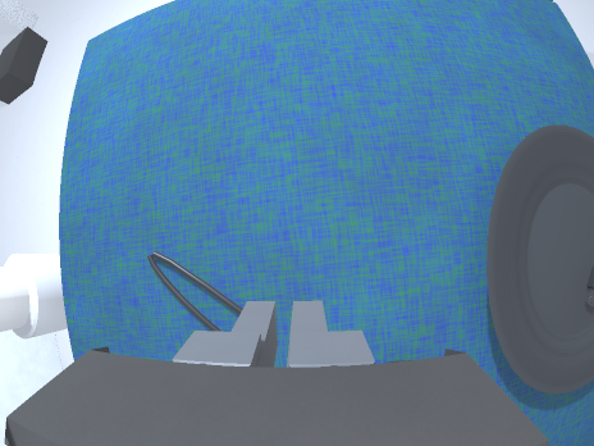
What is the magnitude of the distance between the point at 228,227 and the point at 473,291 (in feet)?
0.58

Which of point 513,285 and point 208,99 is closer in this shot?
point 513,285

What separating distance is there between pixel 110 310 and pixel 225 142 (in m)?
0.17

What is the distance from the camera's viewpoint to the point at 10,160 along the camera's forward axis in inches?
48.67

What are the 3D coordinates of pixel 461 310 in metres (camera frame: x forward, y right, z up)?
(0.173, 0.114, -0.058)

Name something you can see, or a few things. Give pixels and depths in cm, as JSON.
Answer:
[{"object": "plate", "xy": [556, 256], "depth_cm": 16.4}]

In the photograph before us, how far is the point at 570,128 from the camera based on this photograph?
161mm

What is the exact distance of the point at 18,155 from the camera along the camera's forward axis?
4.022 ft

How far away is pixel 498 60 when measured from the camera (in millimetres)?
191

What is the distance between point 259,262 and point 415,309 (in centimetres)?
10.9

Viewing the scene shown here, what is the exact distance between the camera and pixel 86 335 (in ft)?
0.66

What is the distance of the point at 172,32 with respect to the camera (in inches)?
8.96

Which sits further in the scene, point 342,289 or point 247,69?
point 247,69

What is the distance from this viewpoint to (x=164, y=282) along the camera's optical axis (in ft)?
0.63

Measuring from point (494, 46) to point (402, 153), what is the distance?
15.9 centimetres

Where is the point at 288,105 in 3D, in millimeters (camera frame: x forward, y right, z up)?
(203, -6, 86)

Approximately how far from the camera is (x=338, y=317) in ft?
0.60
